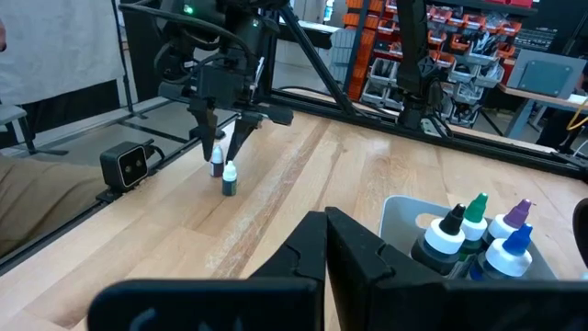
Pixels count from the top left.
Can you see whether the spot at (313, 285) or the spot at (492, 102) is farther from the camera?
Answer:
The spot at (492, 102)
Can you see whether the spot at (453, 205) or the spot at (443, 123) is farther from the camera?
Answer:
The spot at (443, 123)
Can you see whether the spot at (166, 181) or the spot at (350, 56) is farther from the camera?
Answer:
The spot at (350, 56)
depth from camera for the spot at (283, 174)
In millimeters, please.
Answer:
~465 millimetres
